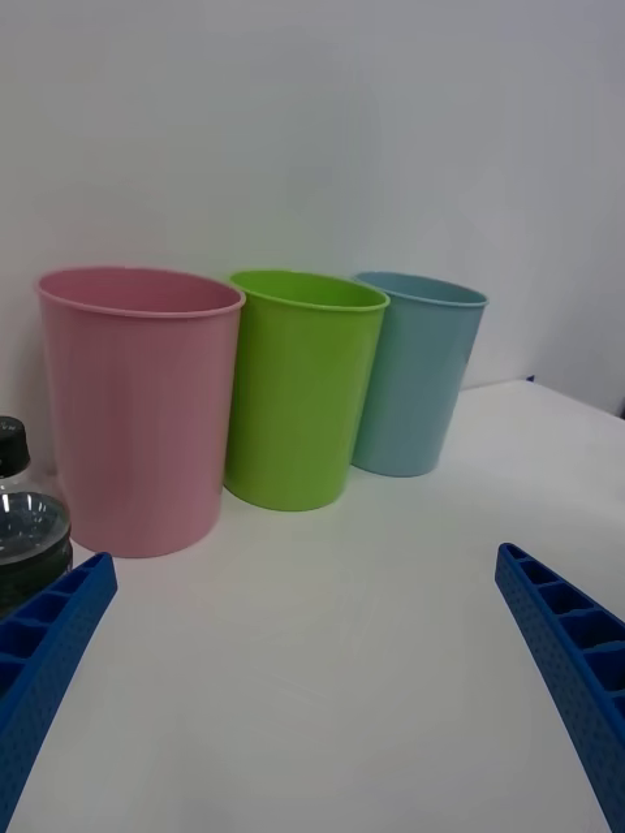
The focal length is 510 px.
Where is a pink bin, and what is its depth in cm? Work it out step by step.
Position in the image: (139, 388)
Edges: (51, 402), (227, 423)
Size in the image = sqrt((227 - 51)^2 + (423 - 402)^2) = 177 px
Real size ≈ 14.2 cm
Depth = focal length * real size / size in the image = 510 * 14.2 / 177 = 40.9 cm
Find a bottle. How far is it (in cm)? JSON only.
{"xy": [33, 534], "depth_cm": 27.5}
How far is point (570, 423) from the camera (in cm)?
89.6
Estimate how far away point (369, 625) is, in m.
0.40
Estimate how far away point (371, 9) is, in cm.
53.2
